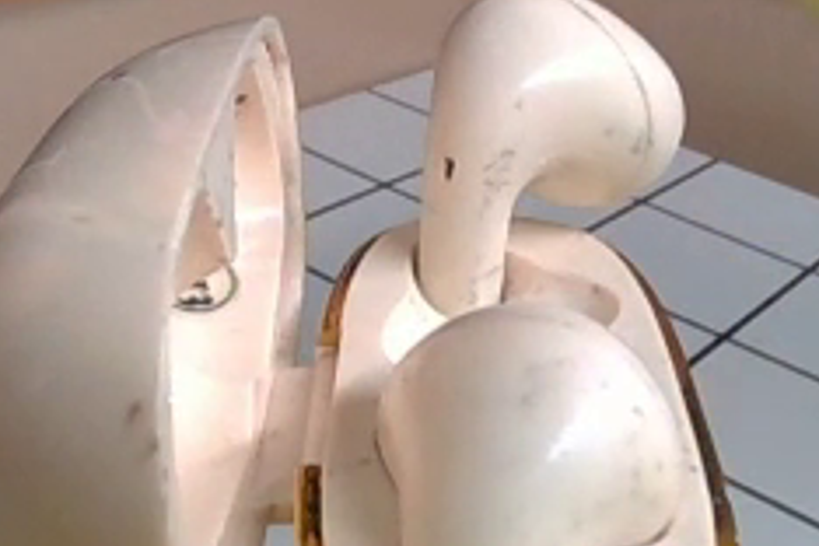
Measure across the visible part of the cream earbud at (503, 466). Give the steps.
True size ≈ 1.6 cm
Endpoints: (392, 485), (679, 437)
Apparent size = √((679 − 392)² + (485 − 437)²) = 291 px
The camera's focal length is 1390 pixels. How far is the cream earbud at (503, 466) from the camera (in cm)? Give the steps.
Distance = focal length × true size ÷ apparent size = 1390 × 1.6 ÷ 291 = 7.6 cm
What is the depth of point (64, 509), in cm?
7.0
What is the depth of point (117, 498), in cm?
6.9
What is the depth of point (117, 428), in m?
0.07
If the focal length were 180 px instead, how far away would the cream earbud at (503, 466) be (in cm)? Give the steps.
Distance = focal length × true size ÷ apparent size = 180 × 1.6 ÷ 291 = 1.0 cm
